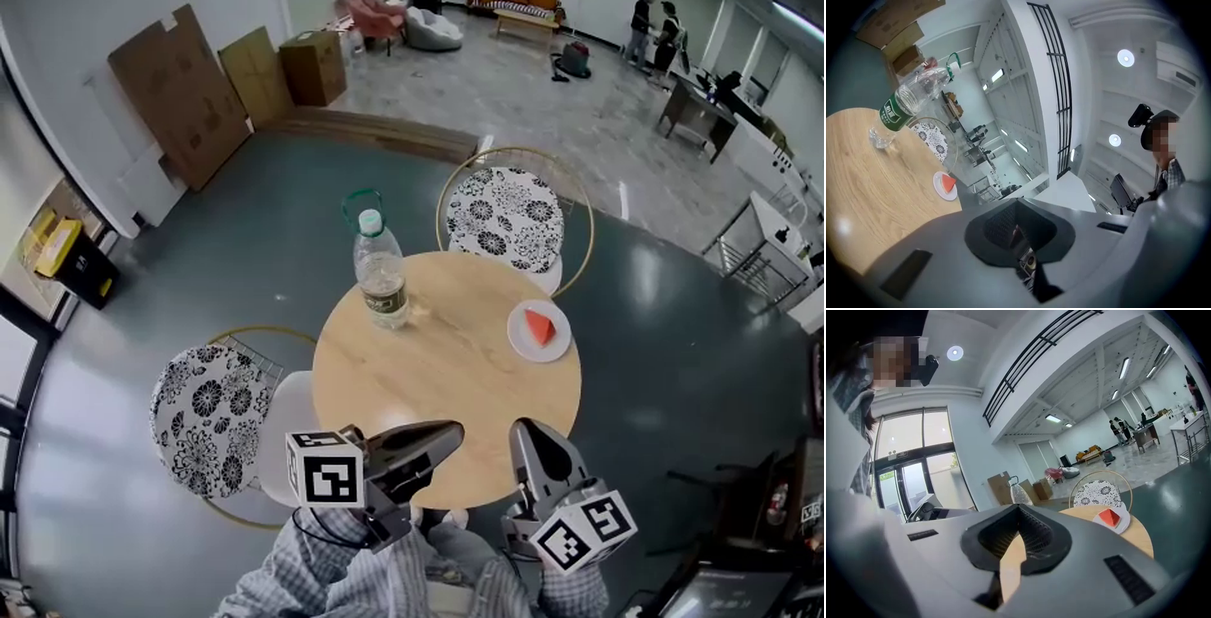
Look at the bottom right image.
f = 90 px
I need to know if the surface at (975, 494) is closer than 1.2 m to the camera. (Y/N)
N
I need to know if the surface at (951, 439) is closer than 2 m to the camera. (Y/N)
N
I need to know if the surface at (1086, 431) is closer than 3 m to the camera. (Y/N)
N
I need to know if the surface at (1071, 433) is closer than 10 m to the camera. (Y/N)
Y
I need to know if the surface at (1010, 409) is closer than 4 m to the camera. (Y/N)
Y
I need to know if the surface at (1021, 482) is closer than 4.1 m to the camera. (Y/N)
Y
